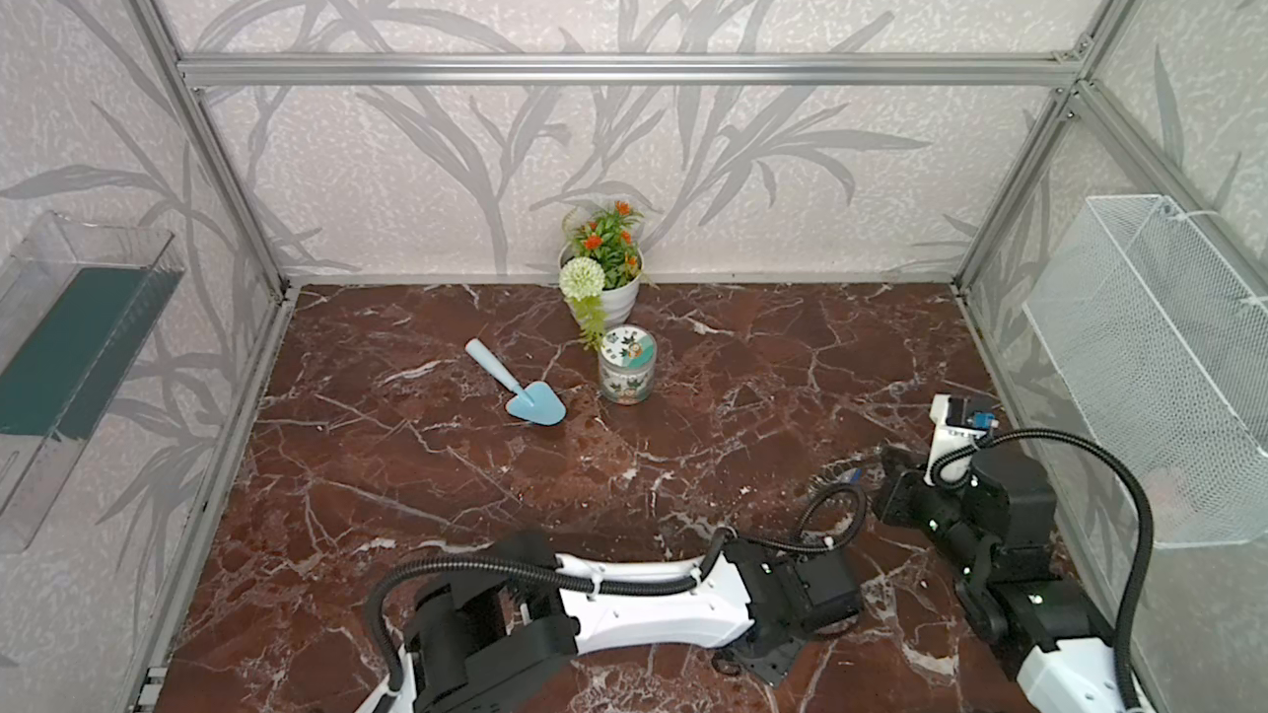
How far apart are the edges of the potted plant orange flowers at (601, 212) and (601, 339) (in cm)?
19.0
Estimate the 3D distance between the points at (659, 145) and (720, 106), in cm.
10.7
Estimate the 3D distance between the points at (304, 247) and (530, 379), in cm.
47.1
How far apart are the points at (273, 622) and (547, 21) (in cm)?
82.7
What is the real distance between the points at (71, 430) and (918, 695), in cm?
89.7
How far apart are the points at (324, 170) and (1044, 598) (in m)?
1.052
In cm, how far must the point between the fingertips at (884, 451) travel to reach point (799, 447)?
22.2
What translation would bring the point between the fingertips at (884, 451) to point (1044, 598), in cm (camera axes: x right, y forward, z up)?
2.7, -24.5, -8.0
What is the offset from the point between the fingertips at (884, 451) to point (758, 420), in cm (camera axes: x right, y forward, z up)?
-8.5, 24.8, 0.9
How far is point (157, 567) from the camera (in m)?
0.952
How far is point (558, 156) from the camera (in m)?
1.102
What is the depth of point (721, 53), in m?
0.980
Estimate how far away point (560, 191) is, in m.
1.161
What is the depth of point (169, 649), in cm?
87.7
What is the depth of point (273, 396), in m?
1.095
